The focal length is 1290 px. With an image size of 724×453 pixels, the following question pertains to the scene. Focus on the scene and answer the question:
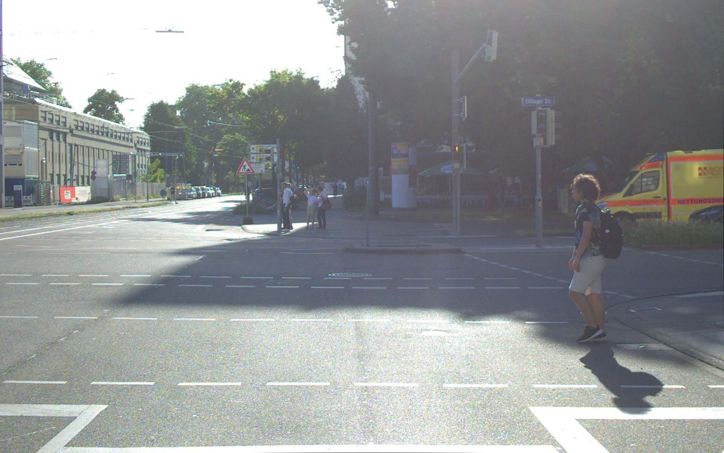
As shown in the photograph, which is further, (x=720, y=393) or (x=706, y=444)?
(x=720, y=393)

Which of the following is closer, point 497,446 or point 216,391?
point 497,446

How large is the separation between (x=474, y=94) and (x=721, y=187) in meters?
11.5

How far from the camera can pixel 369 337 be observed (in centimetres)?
1403

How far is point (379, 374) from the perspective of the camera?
1128 centimetres

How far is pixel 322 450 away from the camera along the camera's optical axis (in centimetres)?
783

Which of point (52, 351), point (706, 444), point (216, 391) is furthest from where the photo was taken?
point (52, 351)

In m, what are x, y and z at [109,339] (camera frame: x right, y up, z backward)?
(-2.64, -1.23, -13.63)

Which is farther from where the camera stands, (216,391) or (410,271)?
(410,271)

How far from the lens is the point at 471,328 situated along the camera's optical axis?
49.7 feet

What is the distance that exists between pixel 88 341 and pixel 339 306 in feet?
16.5

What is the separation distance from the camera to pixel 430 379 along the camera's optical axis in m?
10.9

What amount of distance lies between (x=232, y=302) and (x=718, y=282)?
27.8 feet

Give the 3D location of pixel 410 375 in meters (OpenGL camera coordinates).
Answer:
(0.44, -1.31, -11.08)

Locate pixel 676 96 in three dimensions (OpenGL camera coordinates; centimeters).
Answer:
(1175, 462, -4790)

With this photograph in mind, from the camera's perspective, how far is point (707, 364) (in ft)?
39.8

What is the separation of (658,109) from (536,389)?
134 ft

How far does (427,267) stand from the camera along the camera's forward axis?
25.3m

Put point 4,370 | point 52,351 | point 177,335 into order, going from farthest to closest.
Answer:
point 177,335 > point 52,351 > point 4,370

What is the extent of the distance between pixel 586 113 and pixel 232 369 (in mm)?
36240

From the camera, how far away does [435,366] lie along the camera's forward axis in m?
11.8

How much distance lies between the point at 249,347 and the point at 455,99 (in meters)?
40.0

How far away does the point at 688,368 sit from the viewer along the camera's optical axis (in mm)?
11799
